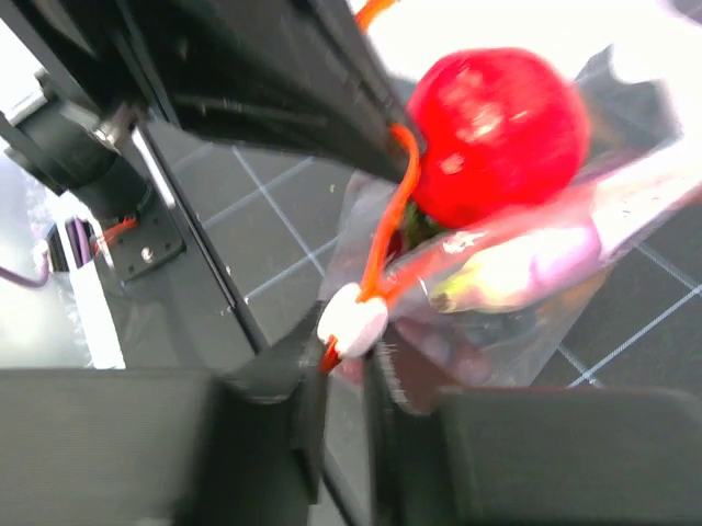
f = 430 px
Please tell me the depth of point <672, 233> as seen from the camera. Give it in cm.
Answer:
33.7 cm.
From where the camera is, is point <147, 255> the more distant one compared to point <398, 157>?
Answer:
Yes.
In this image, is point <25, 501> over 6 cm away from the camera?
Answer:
No.
